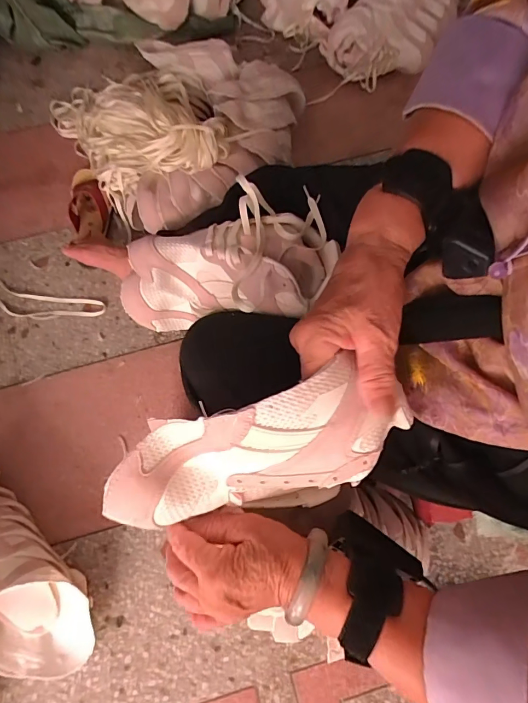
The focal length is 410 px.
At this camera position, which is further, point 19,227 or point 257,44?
point 257,44

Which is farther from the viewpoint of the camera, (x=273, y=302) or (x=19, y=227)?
(x=19, y=227)

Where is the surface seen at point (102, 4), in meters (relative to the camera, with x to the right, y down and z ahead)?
(-0.404, -0.871, 1.025)

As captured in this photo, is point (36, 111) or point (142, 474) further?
point (36, 111)

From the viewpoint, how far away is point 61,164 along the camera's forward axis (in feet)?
3.07

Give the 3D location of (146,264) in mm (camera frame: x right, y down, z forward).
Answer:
(-128, -94, 446)

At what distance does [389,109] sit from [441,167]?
0.97 metres

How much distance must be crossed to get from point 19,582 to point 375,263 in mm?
657

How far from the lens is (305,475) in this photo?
10.95 inches

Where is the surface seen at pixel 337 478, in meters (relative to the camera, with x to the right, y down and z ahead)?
(0.050, 0.086, 0.278)

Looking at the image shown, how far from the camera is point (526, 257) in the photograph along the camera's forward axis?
0.23 metres

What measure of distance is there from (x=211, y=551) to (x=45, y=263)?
813mm

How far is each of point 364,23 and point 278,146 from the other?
0.38 metres

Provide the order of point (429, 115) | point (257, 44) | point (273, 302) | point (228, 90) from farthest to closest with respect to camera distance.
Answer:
1. point (257, 44)
2. point (228, 90)
3. point (273, 302)
4. point (429, 115)

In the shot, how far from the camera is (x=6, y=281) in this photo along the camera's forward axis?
2.856ft

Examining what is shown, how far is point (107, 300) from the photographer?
851 millimetres

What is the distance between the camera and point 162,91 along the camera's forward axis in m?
0.87

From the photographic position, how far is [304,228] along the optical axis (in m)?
0.48

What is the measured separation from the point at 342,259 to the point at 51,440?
0.72 meters

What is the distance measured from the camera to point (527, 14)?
0.25m

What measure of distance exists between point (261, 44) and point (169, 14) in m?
0.26

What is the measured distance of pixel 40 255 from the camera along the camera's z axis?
34.68 inches

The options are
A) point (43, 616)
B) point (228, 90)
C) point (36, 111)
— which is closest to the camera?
point (43, 616)
